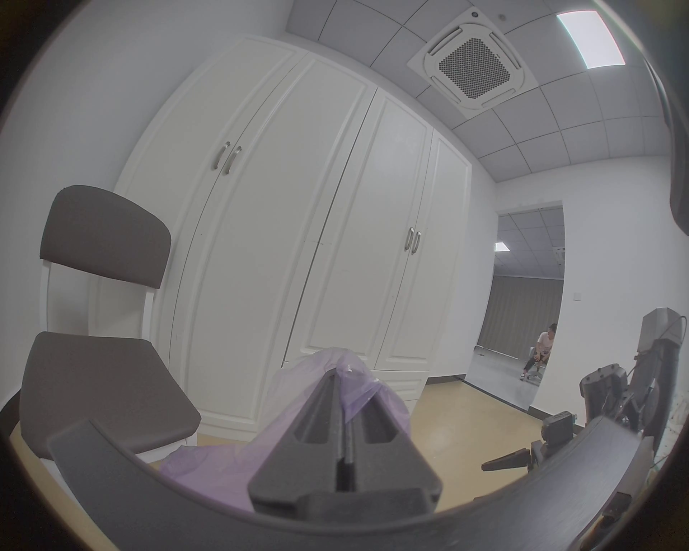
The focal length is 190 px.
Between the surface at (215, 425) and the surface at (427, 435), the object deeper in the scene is the surface at (427, 435).
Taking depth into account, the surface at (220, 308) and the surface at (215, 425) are 50.4 centimeters apart.
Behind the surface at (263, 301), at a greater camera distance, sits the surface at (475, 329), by 149.0 centimeters.
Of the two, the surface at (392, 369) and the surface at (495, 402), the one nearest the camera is the surface at (392, 369).
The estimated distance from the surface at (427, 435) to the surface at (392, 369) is 65.5 centimeters.
